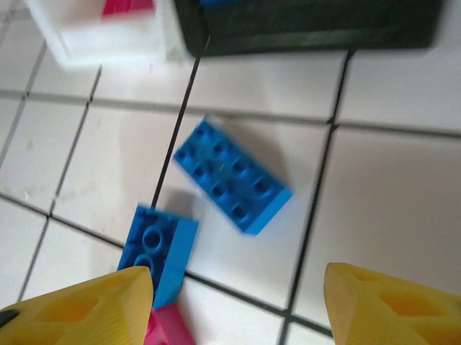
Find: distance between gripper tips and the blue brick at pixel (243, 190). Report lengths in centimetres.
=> approximately 6 cm
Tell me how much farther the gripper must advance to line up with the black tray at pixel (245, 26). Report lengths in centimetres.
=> approximately 9 cm
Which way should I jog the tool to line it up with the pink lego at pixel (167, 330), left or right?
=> left
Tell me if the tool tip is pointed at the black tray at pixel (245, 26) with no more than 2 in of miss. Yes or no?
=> no
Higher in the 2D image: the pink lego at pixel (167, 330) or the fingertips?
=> the fingertips
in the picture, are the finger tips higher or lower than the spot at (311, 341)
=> higher
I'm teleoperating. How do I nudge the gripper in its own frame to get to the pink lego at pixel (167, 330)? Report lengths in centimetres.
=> left by 3 cm; down by 6 cm; forward by 3 cm
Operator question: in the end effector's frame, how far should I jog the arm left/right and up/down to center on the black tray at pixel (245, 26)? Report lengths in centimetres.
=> right by 1 cm; up by 8 cm
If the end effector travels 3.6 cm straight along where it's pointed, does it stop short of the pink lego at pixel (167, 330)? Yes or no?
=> no
